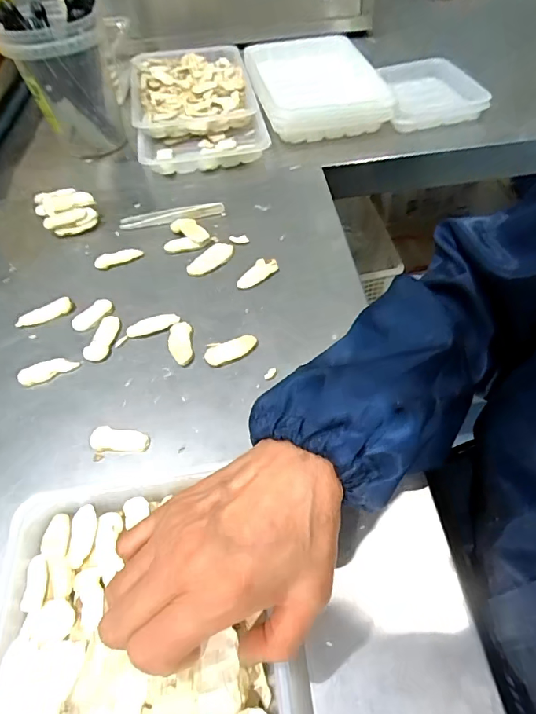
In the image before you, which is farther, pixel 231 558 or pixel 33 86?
pixel 33 86

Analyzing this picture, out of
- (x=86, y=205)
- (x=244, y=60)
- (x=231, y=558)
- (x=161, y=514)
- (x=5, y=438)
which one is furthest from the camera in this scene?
(x=244, y=60)

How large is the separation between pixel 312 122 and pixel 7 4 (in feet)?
1.12

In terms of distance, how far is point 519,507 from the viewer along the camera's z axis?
8.55 inches

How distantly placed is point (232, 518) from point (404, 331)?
155 mm

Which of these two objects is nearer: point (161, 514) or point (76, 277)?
point (161, 514)

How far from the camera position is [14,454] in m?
0.35

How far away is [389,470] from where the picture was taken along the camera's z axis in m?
0.22

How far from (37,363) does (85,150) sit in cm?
39.1

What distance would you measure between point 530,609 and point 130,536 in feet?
0.67

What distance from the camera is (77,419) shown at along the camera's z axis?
0.36m

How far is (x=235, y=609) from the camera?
0.18 m

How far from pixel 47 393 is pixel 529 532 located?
1.180 feet

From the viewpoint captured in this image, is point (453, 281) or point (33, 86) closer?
point (453, 281)

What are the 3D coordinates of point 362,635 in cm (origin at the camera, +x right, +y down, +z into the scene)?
(5.6, 16.5, 23.9)

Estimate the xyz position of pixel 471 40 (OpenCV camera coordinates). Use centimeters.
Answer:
(40.8, -61.9, 93.7)

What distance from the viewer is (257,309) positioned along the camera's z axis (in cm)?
42.1

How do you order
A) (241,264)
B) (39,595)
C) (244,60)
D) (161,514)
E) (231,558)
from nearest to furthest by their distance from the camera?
(231,558), (161,514), (39,595), (241,264), (244,60)

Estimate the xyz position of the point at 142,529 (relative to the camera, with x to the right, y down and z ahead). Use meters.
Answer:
(-0.064, 0.089, 0.224)

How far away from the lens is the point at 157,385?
376mm

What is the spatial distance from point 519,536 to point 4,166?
74.5cm

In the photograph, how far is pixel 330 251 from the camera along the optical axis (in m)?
0.47

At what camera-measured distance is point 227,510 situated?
206 mm
